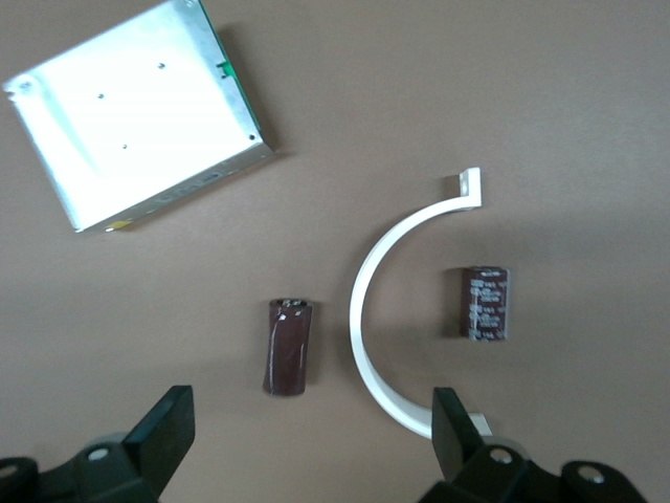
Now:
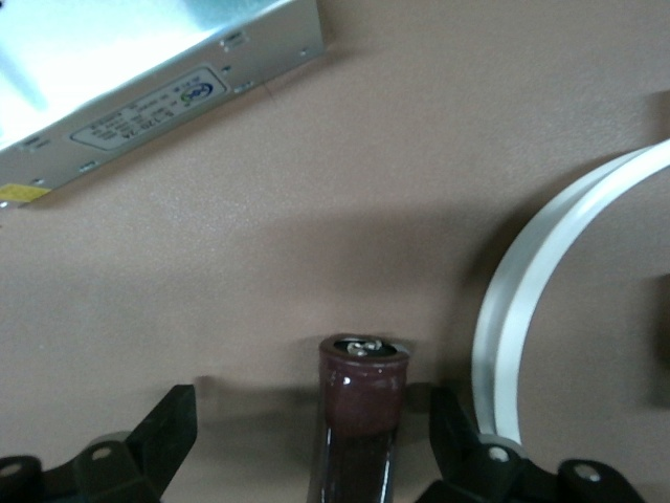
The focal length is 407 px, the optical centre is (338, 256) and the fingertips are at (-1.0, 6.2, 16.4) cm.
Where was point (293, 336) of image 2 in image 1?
[258, 299]
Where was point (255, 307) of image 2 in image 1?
[238, 284]
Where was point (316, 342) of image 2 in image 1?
[268, 302]
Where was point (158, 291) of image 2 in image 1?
[187, 275]
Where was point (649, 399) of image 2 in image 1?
[441, 333]
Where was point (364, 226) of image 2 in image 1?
[295, 242]
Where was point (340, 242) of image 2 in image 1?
[282, 250]
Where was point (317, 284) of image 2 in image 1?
[271, 272]
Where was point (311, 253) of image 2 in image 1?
[267, 255]
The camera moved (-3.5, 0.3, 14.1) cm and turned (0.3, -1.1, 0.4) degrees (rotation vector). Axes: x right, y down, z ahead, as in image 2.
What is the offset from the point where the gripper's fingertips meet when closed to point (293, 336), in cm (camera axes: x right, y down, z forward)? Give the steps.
Same point in image 1: (258, 299)
Lens distortion: small
With the camera's turn undone = (258, 299) rotated by (-0.3, 1.1, -0.4) degrees = (266, 302)
Shift in y = 302 − 336 = -34 px
Pixels from centre = 302 − 256 = 46 px
Depth = (focal length × move down − pixels from centre × move ahead) / shift = (407 × 0.3 − 46 × 14.1) / (-34) = (122.1 − 648.6) / (-34) = -526.5 / (-34) = 15.5 cm
Right of the camera = (x − centre x) × depth / focal length = (293 − 338) × 15.5 / 407 = -1.7 cm
Down from the camera = (y − centre y) × depth / focal length = (336 − 256) × 15.5 / 407 = 3.0 cm
From the fingertips = (right, down, depth) − fingertips = (-1.7, 3.0, 15.5) − (-1.0, 6.2, 16.4) = (-0.7, -3.2, -0.9) cm
Between the fingers? no
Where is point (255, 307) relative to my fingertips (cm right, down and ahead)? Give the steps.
Same point in image 1: (238, 284)
Lens distortion: small
With the camera's turn undone = (238, 284) rotated by (-0.3, 1.1, -0.4) degrees = (246, 287)
Shift in y = 287 − 307 = -20 px
Pixels from centre = 287 − 256 = 31 px
Depth = (focal length × move down − pixels from centre × move ahead) / shift = (407 × 0.3 − 31 × 14.1) / (-20) = (122.1 − 437.1) / (-20) = -315 / (-20) = 15.8 cm
Right of the camera = (x − centre x) × depth / focal length = (255 − 338) × 15.8 / 407 = -3.2 cm
Down from the camera = (y − centre y) × depth / focal length = (307 − 256) × 15.8 / 407 = 2.0 cm
From the fingertips = (right, down, depth) − fingertips = (-3.2, 2.0, 15.8) − (-1.0, 6.2, 16.4) = (-2.2, -4.2, -0.6) cm
Between the fingers? no
